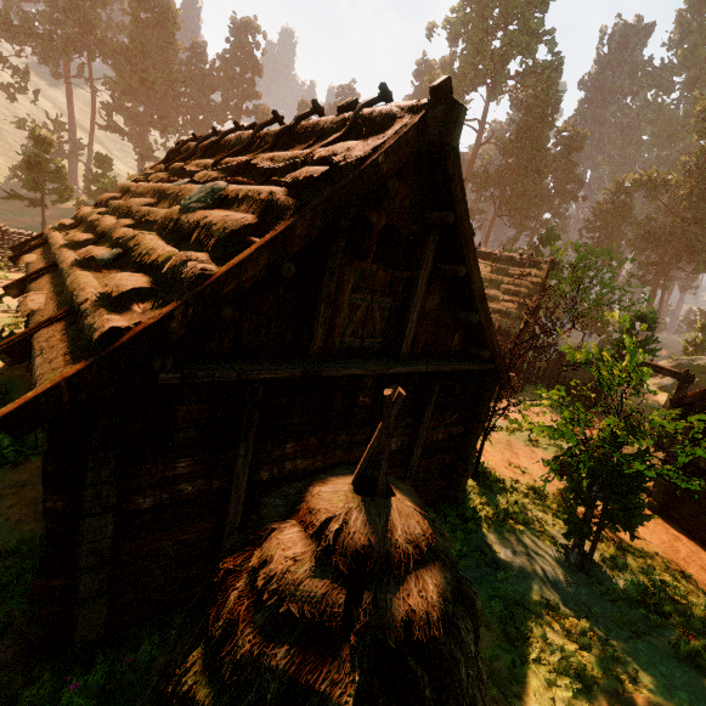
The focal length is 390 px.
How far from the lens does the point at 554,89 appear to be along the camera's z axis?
49043mm

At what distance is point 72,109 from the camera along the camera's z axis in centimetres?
5534

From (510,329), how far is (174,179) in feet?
65.2

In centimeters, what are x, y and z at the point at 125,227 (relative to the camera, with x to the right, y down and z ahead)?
(-462, -257, 795)

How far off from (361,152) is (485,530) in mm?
8405

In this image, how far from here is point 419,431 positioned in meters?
8.11

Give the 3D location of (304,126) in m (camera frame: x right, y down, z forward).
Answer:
(-0.92, -4.32, 7.33)

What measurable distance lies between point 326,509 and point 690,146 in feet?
309

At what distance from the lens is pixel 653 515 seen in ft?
26.9

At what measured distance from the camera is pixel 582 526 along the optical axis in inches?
316

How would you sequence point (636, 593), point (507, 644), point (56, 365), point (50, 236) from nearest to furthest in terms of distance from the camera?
1. point (56, 365)
2. point (507, 644)
3. point (636, 593)
4. point (50, 236)

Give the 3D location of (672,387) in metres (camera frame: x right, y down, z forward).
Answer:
(28.90, 3.01, 34.64)

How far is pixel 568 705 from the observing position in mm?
5634

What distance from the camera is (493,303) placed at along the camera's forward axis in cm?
2465

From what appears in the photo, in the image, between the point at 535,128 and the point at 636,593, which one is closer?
the point at 636,593

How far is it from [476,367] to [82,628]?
7.63 m

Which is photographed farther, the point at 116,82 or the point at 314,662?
the point at 116,82

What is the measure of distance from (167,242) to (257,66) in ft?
221

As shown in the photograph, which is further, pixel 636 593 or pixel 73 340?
pixel 636 593

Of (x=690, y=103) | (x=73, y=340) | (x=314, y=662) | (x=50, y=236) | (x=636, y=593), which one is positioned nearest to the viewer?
(x=314, y=662)

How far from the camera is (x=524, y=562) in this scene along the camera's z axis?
8.38m

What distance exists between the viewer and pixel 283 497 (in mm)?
3605

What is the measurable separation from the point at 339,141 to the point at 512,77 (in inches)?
2413
